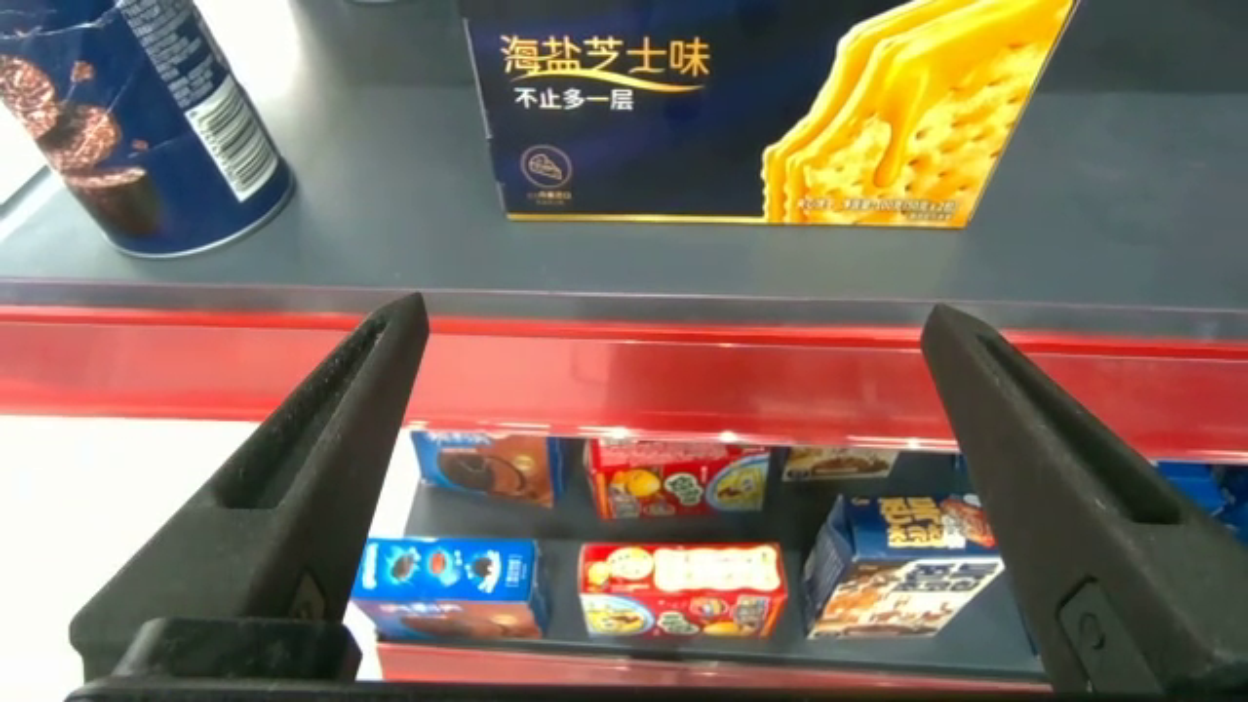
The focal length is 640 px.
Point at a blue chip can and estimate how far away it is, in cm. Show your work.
Position in the image: (158, 117)
Edge pixels: (48, 161), (225, 58)
Apparent size = sqrt((225 - 48)^2 + (161 - 58)^2) = 205 px
Physical size ≈ 5.5 cm
Distance from the camera = focal length * physical size / apparent size = 640 * 5.5 / 205 = 17.2 cm
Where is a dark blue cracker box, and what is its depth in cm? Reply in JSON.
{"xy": [759, 108], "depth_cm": 17.7}
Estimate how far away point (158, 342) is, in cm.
19.5
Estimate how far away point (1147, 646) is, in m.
0.070
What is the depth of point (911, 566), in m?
0.388
